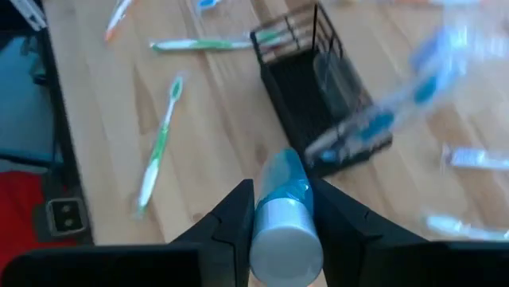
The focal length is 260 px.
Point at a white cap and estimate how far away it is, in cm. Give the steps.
Position in the image: (287, 253)
Edge pixels: (252, 242), (320, 242)
Size in the image = 320 - 252 = 68 px
Real size ≈ 1.9 cm
Depth = focal length × real size / size in the image = 260 × 1.9 / 68 = 7.3 cm
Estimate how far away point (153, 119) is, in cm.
35.9
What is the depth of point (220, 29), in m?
0.369
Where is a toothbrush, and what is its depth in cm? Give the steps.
Position in the image: (177, 86)
Edge pixels: (138, 217), (179, 76)
Size in the image = √((179 - 138)² + (217 - 76)²) = 147 px
Real size ≈ 19.4 cm
Depth = focal length × real size / size in the image = 260 × 19.4 / 147 = 34.3 cm
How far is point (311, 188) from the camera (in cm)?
9.7
